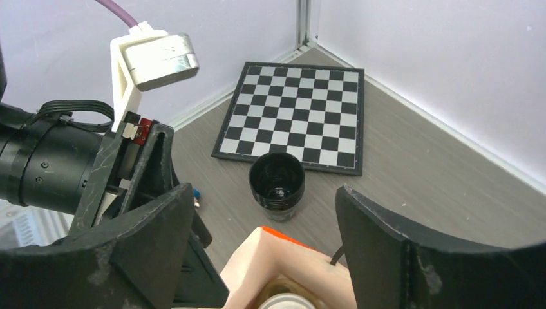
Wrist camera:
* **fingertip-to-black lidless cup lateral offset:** Right 2 centimetres
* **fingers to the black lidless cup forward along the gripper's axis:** 22 centimetres
